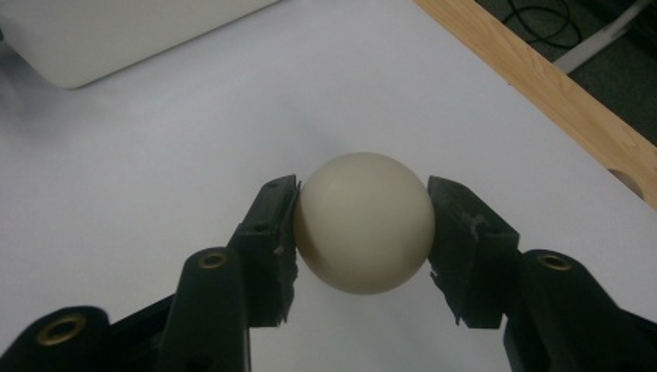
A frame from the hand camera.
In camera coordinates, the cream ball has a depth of 85 mm.
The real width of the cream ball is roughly 38 mm.
